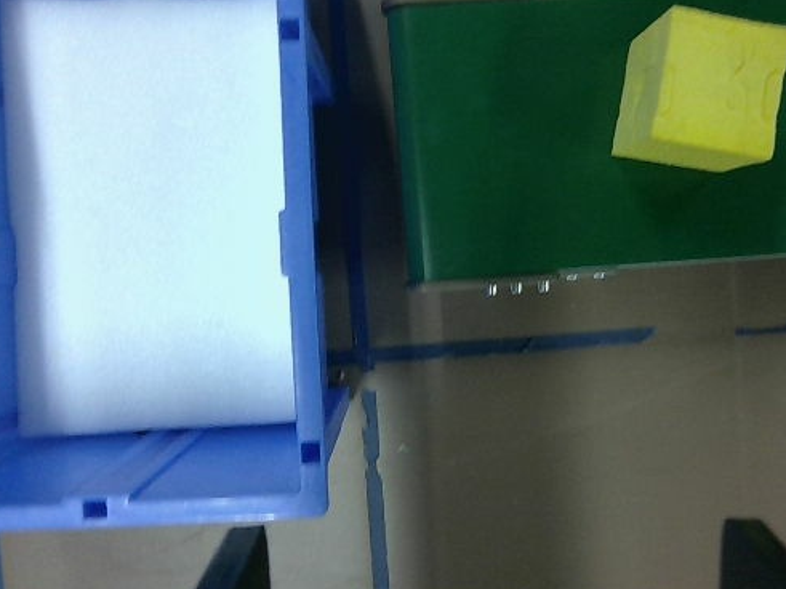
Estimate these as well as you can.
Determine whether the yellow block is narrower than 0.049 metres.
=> No.
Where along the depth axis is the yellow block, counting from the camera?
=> I'd say 0.351 metres.
